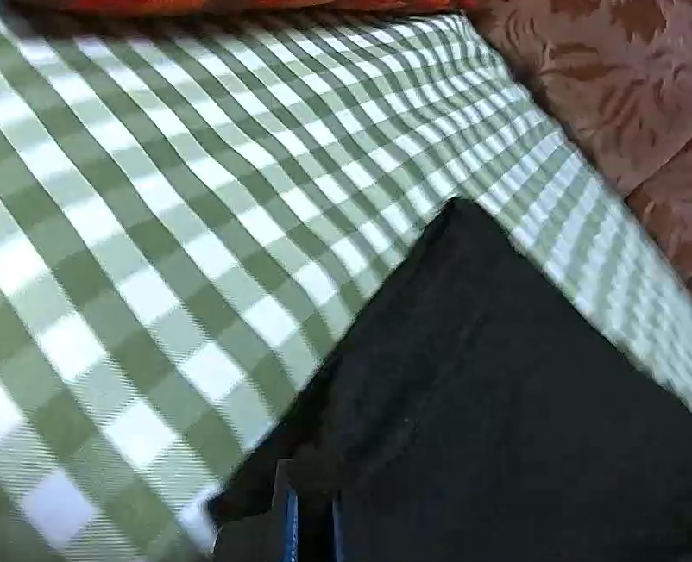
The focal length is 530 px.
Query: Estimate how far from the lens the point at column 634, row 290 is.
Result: 38.7 centimetres
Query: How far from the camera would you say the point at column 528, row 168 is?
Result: 39.9 centimetres
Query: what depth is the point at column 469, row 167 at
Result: 33.8 centimetres
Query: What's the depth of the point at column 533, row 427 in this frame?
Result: 20.9 centimetres
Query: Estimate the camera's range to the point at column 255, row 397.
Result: 15.0 centimetres
